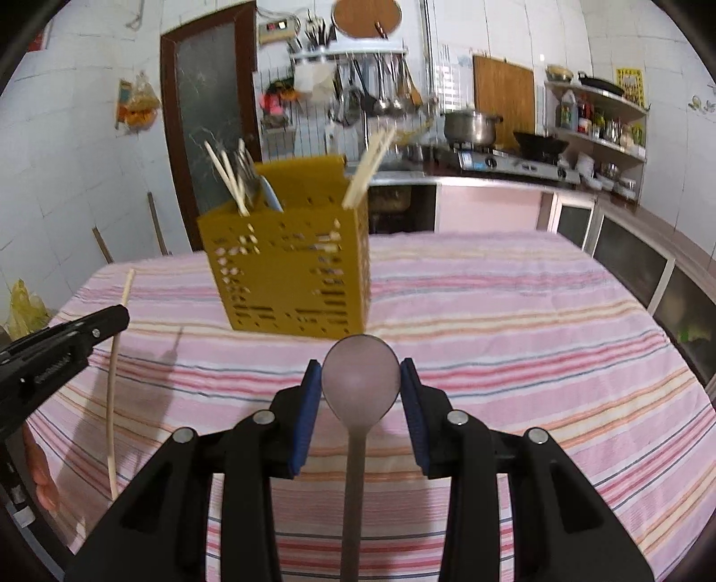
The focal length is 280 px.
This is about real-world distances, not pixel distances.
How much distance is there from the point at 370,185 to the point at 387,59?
80.1 centimetres

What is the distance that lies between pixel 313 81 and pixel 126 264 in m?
1.140

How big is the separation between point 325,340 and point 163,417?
0.180 m

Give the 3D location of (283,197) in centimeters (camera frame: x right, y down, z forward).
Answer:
(-8.1, -10.4, 27.6)

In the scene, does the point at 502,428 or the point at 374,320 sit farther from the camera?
the point at 374,320

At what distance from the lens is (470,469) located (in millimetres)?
53

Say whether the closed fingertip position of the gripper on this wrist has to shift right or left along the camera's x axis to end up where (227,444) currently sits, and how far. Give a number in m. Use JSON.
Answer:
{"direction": "left", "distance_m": 0.041}

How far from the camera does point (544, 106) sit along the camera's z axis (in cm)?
115.4

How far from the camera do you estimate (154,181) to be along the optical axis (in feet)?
4.398

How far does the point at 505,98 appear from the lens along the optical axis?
1141 millimetres

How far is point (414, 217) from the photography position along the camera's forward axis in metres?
1.173

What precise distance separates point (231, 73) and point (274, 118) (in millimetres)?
469

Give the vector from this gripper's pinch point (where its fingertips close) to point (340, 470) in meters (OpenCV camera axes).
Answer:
(-0.014, 0.082, 0.028)

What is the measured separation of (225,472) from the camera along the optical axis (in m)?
0.051

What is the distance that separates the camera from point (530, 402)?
181 millimetres

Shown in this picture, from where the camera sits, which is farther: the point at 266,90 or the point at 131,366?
the point at 266,90

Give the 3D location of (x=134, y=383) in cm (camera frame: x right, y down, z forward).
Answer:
(-24.3, 9.6, 21.2)

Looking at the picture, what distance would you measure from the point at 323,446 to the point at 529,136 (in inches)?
59.32

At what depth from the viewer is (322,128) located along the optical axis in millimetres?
1277

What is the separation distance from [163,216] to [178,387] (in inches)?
72.25

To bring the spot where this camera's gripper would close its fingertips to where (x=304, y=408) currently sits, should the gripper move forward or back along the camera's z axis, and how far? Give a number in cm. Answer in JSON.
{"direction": "back", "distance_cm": 4.5}

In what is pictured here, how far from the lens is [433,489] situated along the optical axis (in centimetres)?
14.1

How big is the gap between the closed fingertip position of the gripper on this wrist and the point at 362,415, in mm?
26

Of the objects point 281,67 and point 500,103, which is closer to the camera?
point 281,67

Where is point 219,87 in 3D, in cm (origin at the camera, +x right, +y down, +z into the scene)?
(-79.4, -117.7, 108.8)

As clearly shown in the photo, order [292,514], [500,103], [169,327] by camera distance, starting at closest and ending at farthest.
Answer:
[292,514]
[169,327]
[500,103]

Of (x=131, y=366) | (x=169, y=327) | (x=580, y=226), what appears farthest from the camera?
(x=580, y=226)
